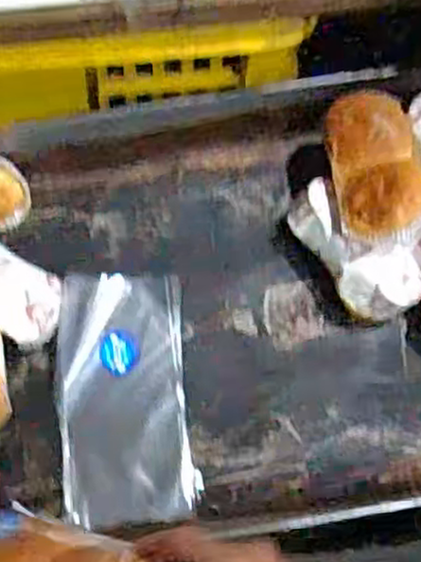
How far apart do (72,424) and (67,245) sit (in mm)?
167

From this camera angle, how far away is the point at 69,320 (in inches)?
25.71

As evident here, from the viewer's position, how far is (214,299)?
694 millimetres

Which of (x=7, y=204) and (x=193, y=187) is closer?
(x=7, y=204)

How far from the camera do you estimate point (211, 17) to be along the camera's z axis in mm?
625

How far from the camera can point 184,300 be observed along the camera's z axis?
692 millimetres

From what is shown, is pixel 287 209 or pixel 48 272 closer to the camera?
pixel 48 272

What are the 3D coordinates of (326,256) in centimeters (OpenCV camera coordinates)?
(10.1, -1.8, 67.8)

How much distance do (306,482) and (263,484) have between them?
0.038m

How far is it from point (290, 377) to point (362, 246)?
0.130 meters

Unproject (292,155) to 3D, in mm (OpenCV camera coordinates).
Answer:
(75, -114, 733)

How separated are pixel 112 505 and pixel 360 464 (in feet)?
0.742

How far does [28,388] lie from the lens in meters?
0.654

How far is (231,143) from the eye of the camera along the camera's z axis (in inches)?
28.58

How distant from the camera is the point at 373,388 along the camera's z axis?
68.2 cm

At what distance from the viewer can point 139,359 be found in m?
0.665

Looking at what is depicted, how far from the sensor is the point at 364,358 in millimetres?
691

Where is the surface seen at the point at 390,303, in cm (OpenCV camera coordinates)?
(15.7, 2.3, 67.2)

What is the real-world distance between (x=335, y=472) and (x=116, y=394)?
0.208m

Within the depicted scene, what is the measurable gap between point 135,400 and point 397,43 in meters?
0.371
